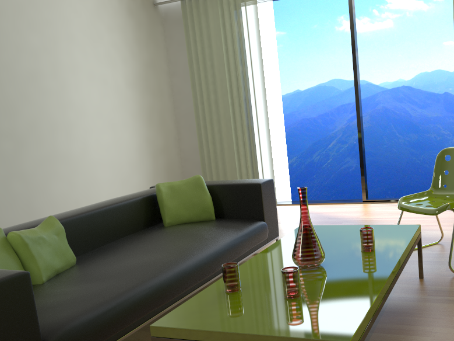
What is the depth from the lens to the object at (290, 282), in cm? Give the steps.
Opposite edges: (289, 266), (294, 298)
Real size across the line of sight ≈ 13.5 cm
Size in the image = √((294 - 289)² + (298 - 266)²) = 32 px
Focal length ≈ 520 px
Distance from the camera = focal length × real size / size in the image = 520 × 13.5 / 32 = 219.4 cm
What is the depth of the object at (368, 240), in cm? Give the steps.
Opposite edges: (366, 225), (367, 252)
Real size across the line of sight ≈ 14.5 cm
Size in the image = √((367 - 366)² + (252 - 225)²) = 27 px
Distance from the camera = focal length × real size / size in the image = 520 × 14.5 / 27 = 279.3 cm
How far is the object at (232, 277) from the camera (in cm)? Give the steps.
Opposite edges: (229, 262), (233, 292)
Real size across the line of sight ≈ 13.7 cm
Size in the image = √((233 - 229)² + (292 - 262)²) = 30 px
Distance from the camera = focal length × real size / size in the image = 520 × 13.7 / 30 = 237.5 cm
